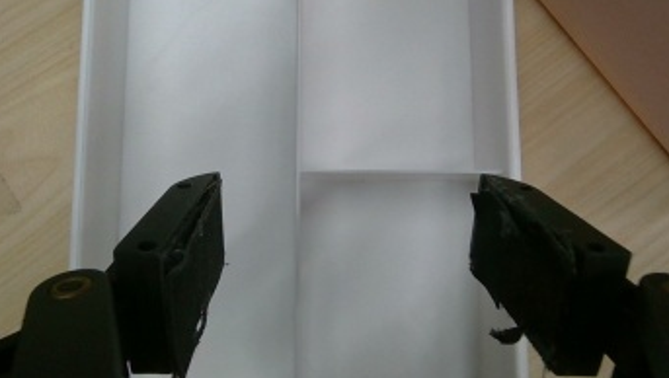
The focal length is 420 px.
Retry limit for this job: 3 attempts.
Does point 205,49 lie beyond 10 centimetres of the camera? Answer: Yes.
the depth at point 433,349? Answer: 17.5 centimetres.
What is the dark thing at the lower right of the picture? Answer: A black gripper finger
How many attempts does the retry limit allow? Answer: 3 attempts
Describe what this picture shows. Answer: Two black gripper fingers are held over an empty white divided tray on a light wood-grain surface.
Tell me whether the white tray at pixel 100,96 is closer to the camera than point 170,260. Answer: No.
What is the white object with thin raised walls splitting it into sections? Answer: It is a tray with compartments.
